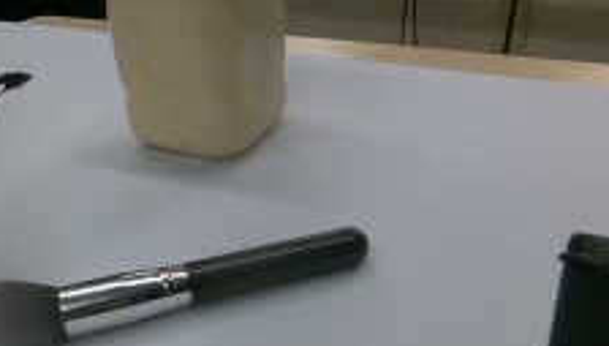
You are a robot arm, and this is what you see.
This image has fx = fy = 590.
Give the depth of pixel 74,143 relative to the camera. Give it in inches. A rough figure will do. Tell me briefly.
Around 14 inches.

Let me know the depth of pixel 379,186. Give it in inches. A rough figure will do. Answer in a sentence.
The camera is 12 inches from pixel 379,186.

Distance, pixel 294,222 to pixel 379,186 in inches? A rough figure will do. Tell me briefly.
Somewhere around 2 inches.

